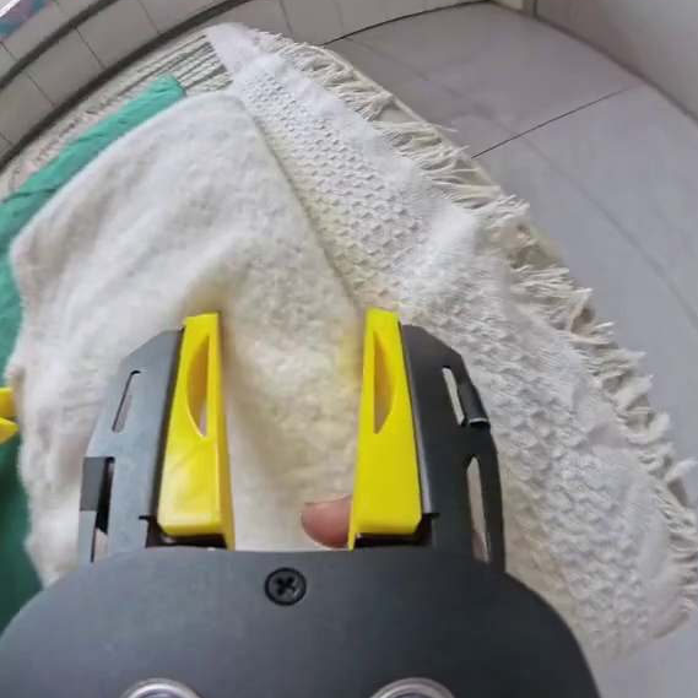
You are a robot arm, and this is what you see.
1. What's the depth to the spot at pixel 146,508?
5.9 centimeters
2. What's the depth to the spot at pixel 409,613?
4.5 centimeters
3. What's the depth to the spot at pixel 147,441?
7.0 centimeters
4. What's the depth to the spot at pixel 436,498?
6.9 centimeters
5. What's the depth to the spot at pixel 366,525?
6.5 centimeters
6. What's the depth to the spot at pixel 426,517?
6.7 centimeters
